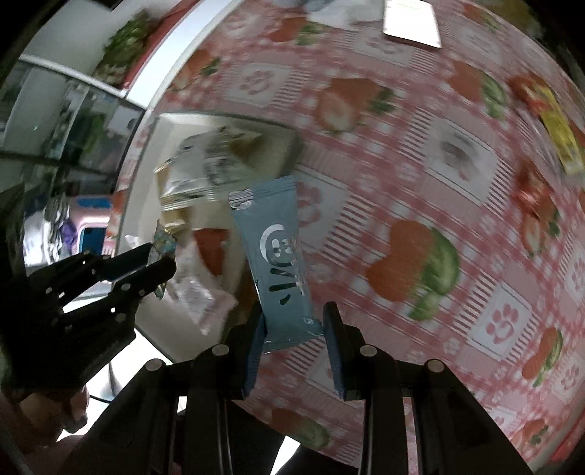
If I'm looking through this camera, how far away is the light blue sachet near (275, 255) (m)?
0.108
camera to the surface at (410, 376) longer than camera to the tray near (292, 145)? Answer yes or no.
No
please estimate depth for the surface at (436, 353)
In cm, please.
18.1
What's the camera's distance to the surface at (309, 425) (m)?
0.230
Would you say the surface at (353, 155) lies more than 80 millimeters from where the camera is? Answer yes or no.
Yes
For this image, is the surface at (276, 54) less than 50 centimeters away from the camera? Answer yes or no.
Yes
